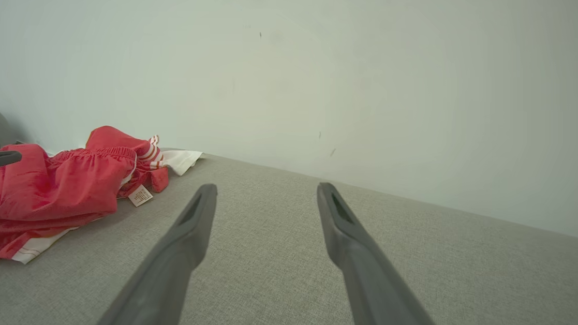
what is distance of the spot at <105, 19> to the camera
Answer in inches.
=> The spot at <105, 19> sits 27.9 inches from the camera.
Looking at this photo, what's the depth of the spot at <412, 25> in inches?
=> The z-distance from the camera to the spot at <412, 25> is 16.9 inches.
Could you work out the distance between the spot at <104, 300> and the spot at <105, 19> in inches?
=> The spot at <104, 300> and the spot at <105, 19> sit about 32.2 inches from each other.
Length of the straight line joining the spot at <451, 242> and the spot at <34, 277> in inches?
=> The spot at <451, 242> and the spot at <34, 277> are 16.0 inches apart.
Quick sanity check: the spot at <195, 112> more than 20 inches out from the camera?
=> yes
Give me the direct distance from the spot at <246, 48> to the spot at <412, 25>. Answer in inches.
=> Straight-line distance, the spot at <246, 48> to the spot at <412, 25>: 12.7 inches.
